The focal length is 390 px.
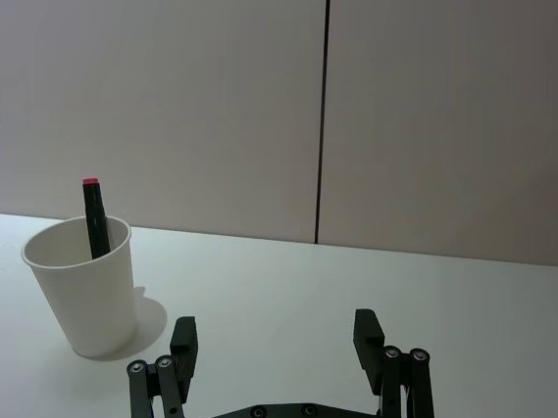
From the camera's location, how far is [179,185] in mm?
545

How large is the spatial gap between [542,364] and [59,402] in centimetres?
45.0

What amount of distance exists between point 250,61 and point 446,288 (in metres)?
0.360

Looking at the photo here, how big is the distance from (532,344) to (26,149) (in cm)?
69.0

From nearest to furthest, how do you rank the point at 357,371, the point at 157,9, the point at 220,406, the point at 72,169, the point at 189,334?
the point at 189,334
the point at 220,406
the point at 357,371
the point at 157,9
the point at 72,169

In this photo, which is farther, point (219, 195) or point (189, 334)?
point (219, 195)

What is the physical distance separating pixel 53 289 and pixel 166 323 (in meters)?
0.132

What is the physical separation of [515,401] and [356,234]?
0.257m

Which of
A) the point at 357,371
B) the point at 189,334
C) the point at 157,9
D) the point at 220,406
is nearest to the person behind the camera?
the point at 189,334

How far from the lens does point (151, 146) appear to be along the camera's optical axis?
524 mm

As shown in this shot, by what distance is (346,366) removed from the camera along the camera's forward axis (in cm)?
36.8

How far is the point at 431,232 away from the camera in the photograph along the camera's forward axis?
0.516 m

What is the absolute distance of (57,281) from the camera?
0.988 feet

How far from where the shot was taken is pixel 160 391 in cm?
13.9

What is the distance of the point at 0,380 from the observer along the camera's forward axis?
344mm

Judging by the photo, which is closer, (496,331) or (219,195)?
(496,331)

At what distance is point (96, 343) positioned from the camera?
0.351 m

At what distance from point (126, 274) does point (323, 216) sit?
0.910 ft

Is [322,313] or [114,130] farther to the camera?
[114,130]

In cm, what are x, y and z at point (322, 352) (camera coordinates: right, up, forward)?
(4.2, -14.3, 38.1)

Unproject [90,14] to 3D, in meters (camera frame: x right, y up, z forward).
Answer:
(-0.226, 0.235, 0.455)

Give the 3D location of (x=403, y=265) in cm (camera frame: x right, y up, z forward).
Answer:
(16.3, -7.5, 51.0)

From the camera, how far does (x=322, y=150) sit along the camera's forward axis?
49.1cm
